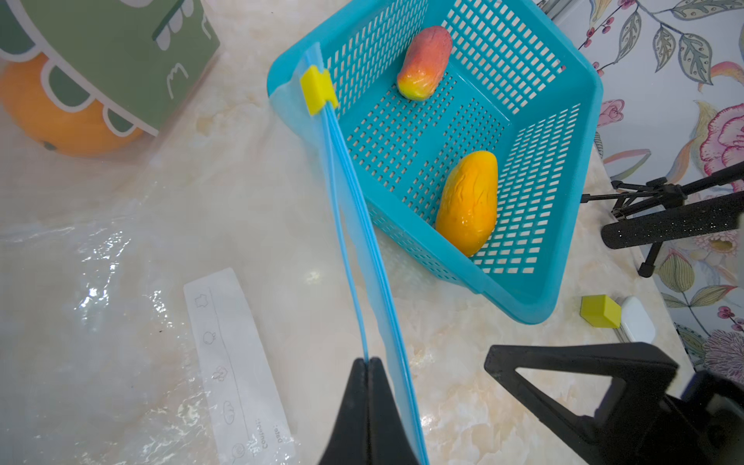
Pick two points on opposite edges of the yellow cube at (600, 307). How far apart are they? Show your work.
Physical span ≈ 4.1 cm
Opposite edges: (599, 327), (601, 294)
Apparent span = sqrt((601 - 599)^2 + (327 - 294)^2) = 33 px
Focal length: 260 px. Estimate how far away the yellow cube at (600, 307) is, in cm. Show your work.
Distance from the camera = focal length * physical span / apparent span = 260 * 4.1 / 33 = 32.3 cm
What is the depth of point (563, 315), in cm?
34.8
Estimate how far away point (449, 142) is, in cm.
34.8
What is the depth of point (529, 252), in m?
0.239
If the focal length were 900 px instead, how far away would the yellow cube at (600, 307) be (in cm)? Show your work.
Distance from the camera = focal length * physical span / apparent span = 900 * 4.1 / 33 = 111.8 cm
